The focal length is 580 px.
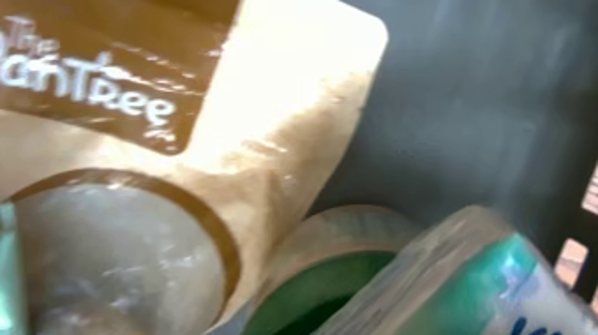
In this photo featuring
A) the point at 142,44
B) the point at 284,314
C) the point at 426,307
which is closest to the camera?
the point at 426,307

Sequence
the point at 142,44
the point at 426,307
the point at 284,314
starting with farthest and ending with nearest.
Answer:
the point at 142,44, the point at 284,314, the point at 426,307

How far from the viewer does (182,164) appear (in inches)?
7.01

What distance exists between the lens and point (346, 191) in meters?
0.185

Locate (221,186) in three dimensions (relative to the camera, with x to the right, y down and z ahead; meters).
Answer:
(-0.023, 0.006, 0.180)

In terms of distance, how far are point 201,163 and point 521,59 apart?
0.105m

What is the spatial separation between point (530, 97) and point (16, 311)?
0.157 meters

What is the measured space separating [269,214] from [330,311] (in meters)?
0.070

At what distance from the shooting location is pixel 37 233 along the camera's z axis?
0.172 metres

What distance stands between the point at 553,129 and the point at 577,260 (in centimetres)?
4.4

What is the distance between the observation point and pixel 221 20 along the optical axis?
0.167 meters

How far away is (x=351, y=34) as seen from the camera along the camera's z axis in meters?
0.173

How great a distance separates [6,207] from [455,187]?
12.7 cm

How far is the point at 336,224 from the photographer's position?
16.6 cm

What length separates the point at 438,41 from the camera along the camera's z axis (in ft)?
0.585

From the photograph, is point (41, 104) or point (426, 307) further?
point (41, 104)

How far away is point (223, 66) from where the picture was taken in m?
0.169

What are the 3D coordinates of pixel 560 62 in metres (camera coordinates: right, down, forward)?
(0.084, -0.034, 0.177)

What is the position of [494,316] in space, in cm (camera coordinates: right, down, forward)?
(3.0, 2.3, 8.3)

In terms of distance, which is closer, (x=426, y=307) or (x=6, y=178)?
(x=426, y=307)

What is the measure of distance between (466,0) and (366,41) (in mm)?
35

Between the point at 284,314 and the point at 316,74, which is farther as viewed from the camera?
the point at 316,74

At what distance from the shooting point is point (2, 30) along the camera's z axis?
16.3 cm
